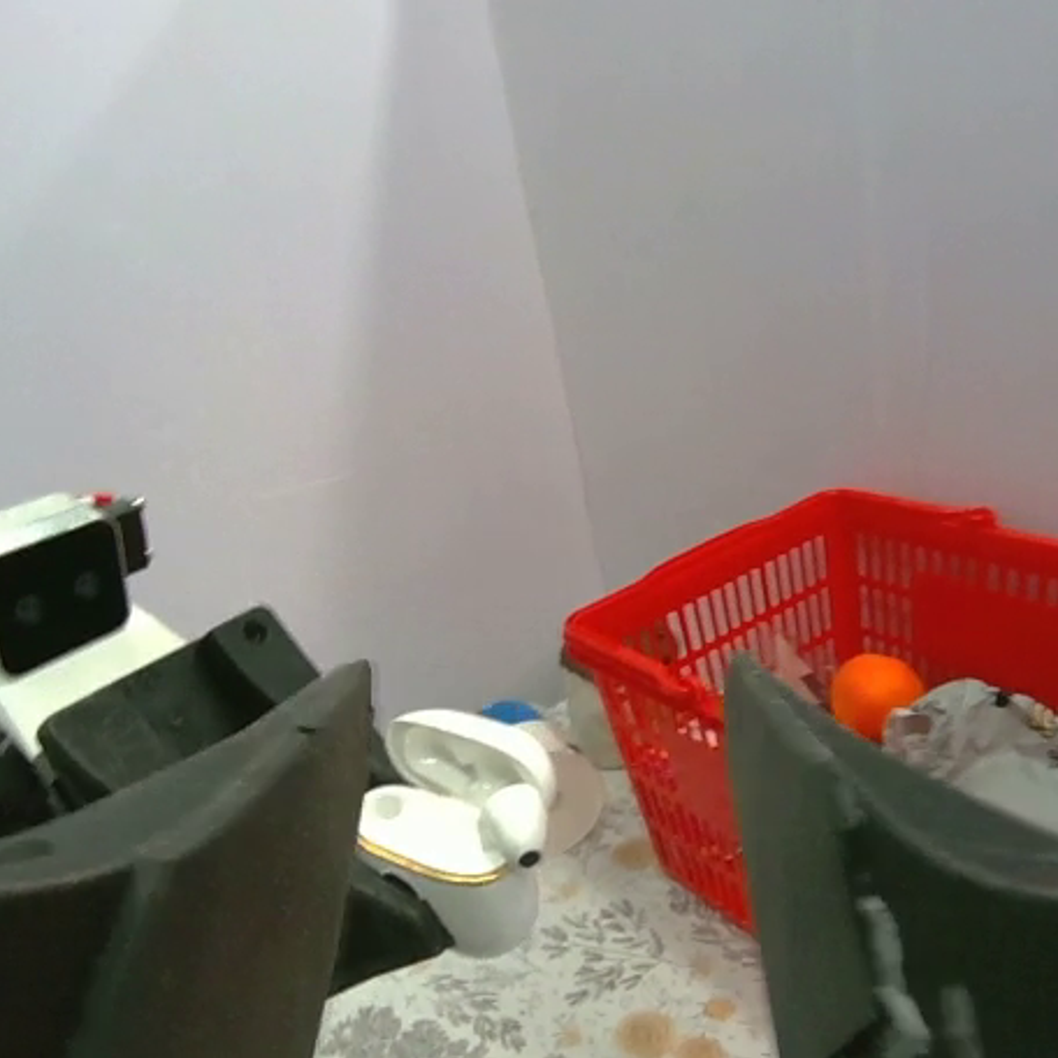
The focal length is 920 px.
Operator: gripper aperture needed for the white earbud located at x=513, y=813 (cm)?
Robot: 1.4 centimeters.
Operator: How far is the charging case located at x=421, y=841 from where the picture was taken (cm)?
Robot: 21.3 centimeters.
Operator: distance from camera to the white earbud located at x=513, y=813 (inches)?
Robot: 8.0 inches.
